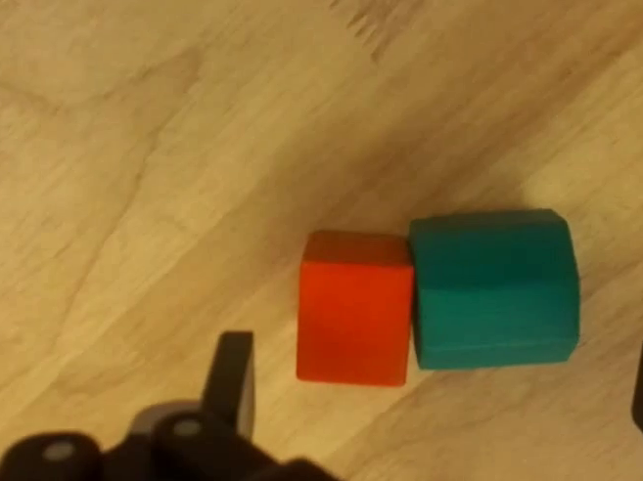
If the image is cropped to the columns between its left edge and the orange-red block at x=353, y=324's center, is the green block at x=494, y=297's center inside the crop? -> no
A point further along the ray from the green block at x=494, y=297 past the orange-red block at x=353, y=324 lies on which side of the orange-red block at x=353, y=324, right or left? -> left
